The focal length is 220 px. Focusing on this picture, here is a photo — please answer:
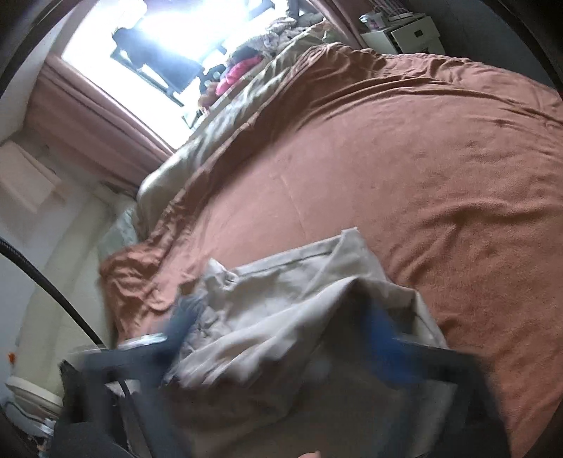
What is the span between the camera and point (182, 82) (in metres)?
1.351

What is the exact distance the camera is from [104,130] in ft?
3.387

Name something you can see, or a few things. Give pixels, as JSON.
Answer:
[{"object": "white bedside cabinet", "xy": [404, 33]}]
